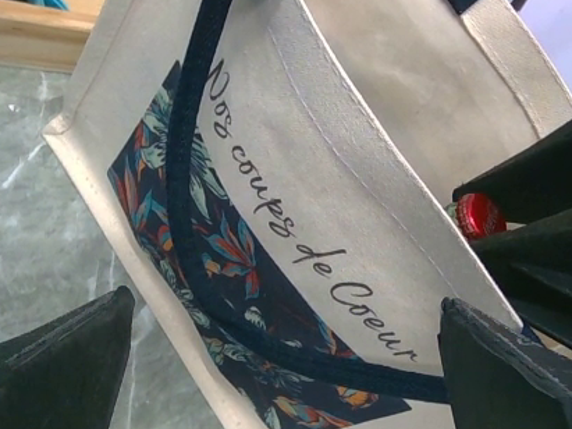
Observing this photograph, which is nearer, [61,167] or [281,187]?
[281,187]

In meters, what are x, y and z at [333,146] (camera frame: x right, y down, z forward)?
(0.019, -0.026, 0.213)

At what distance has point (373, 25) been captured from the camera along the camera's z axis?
1.210 ft

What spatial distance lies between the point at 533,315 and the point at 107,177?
0.301 metres

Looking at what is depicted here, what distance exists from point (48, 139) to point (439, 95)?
0.284 meters

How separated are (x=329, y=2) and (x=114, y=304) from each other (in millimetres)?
299

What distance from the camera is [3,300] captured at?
0.348 m

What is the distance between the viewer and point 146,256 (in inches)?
15.37

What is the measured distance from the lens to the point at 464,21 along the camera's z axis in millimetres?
340

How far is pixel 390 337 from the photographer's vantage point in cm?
25.4

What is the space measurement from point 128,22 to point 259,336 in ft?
0.615

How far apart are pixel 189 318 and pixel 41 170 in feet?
0.497

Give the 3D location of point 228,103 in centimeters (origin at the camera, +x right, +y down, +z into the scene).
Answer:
(-2.6, -5.1, 25.6)

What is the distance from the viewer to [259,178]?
0.832 feet

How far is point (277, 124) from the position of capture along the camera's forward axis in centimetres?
23.1

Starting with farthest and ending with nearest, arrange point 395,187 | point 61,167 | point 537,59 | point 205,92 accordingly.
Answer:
point 61,167, point 537,59, point 205,92, point 395,187

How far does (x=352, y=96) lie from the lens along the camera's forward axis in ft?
0.650

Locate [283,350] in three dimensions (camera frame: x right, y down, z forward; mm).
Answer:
(-1, 67, 268)

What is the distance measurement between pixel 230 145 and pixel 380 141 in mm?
88

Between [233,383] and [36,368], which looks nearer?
[36,368]

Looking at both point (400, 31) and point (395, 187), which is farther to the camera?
point (400, 31)

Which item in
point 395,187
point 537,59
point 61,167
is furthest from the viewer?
point 61,167

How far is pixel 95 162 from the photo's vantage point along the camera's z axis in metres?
0.401
